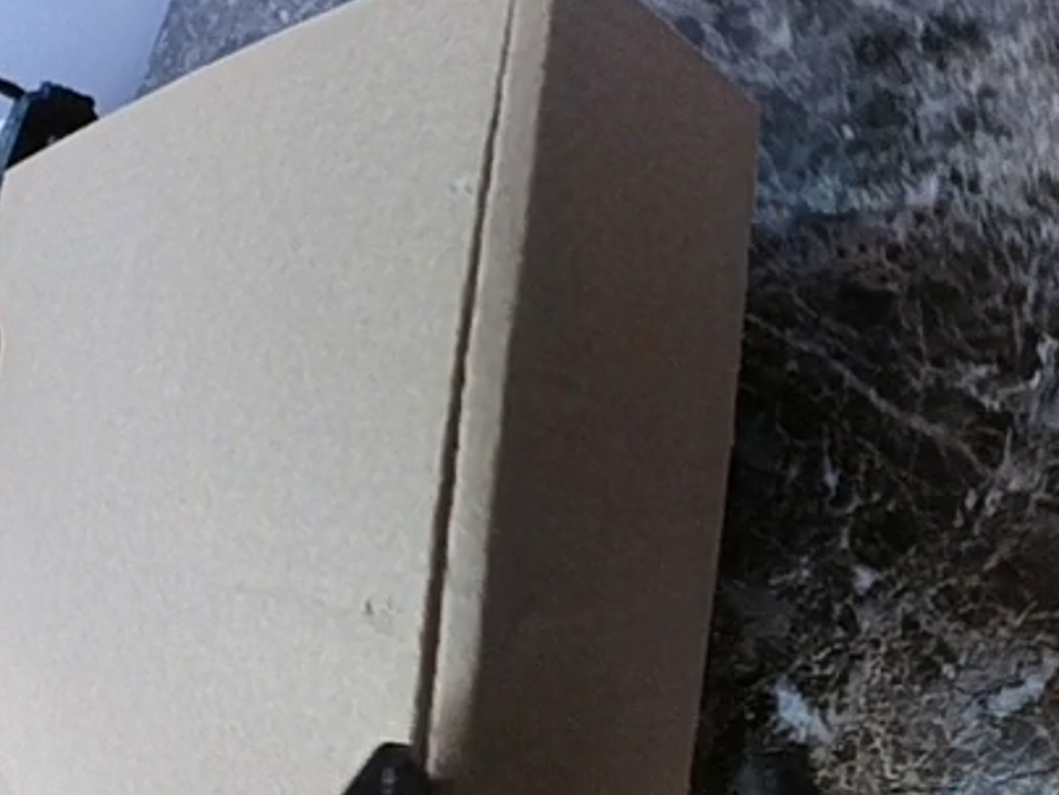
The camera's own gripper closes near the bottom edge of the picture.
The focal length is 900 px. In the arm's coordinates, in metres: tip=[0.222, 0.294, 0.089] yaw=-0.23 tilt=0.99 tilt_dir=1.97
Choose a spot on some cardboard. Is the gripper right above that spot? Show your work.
Cardboard: at (342, 452)
Spot straight below the gripper: (881, 703)
Offset right in the image ≈ -0.031 m
Offset up in the image ≈ 0.041 m
Image right, in the arm's axes = (cos(yaw), sin(yaw)) = (cos(-0.23), sin(-0.23)) = (0.974, -0.228)
Image up, in the arm's axes = (-sin(yaw), cos(yaw)) = (0.228, 0.974)
Move = offset right × image right + offset up × image up = -0.031 × (0.974, -0.228) + 0.041 × (0.228, 0.974) = (-0.021, 0.047) m
Target = tip + move = (0.222, 0.294) + (-0.021, 0.047) = (0.201, 0.341) m
Length of the move = √((-0.021)² + 0.047²) = 0.051 m
Lined up (within 0.02 m)? 0.051 ≥ 0.02, so no
